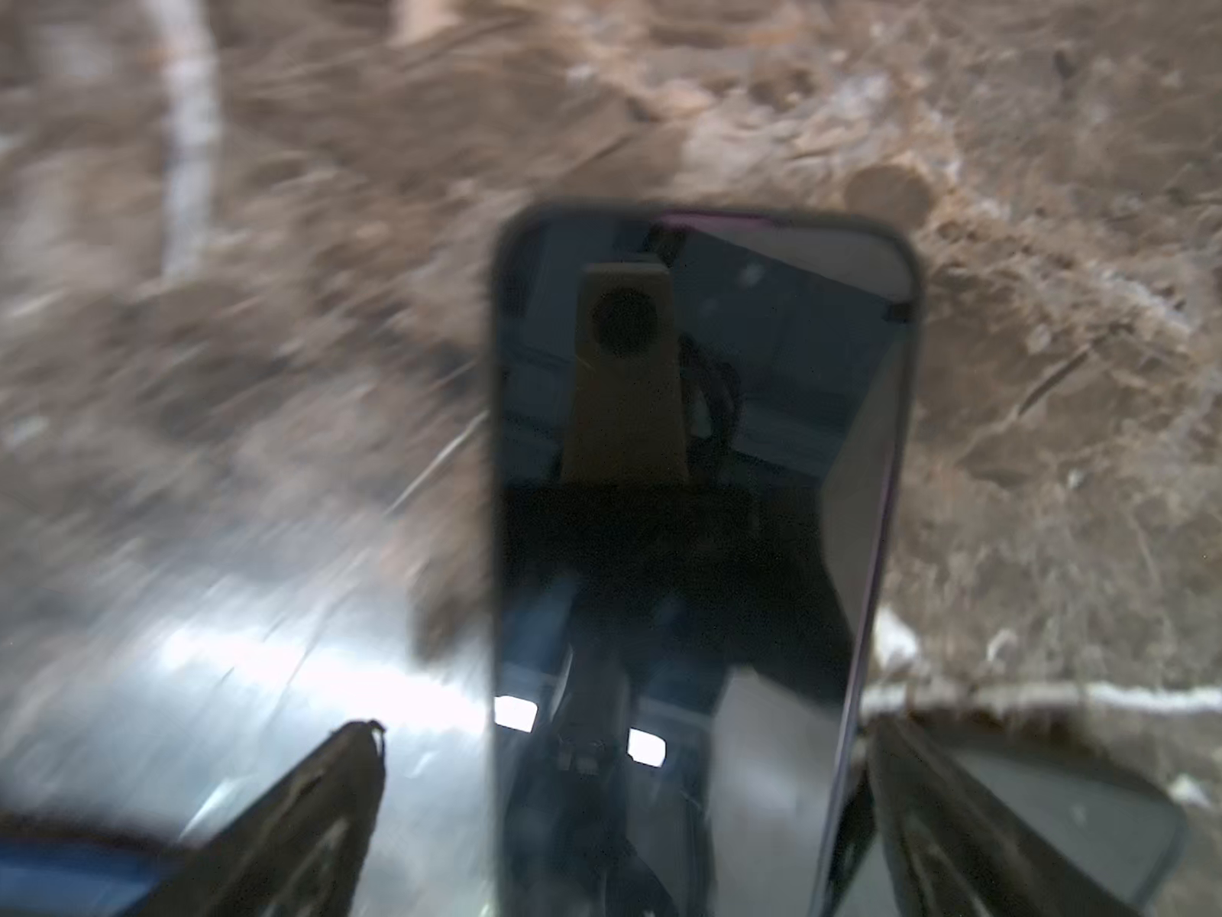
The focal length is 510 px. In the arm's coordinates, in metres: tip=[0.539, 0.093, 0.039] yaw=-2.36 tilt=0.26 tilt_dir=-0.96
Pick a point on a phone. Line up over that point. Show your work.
Phone: at (703, 341)
Where the gripper would land: (617, 700)
Offset right in the picture ≈ 0.015 m
Offset up in the picture ≈ 0.069 m
Picture right, in the arm's axes = (cos(yaw), sin(yaw)) = (cos(-2.36), sin(-2.36)) = (-0.710, -0.704)
Picture up, in the arm's axes = (-sin(yaw), cos(yaw)) = (0.704, -0.710)
Move = offset right × picture right + offset up × picture up = 0.015 × (-0.710, -0.704) + 0.069 × (0.704, -0.710) = (0.038, -0.060) m
Target = tip + move = (0.539, 0.093) + (0.038, -0.060) = (0.577, 0.033) m
Distance to move = √(0.038² + (-0.060)²) = 0.071 m
Lined up before moving (within 0.02 m)? 0.071 ≥ 0.02, so no
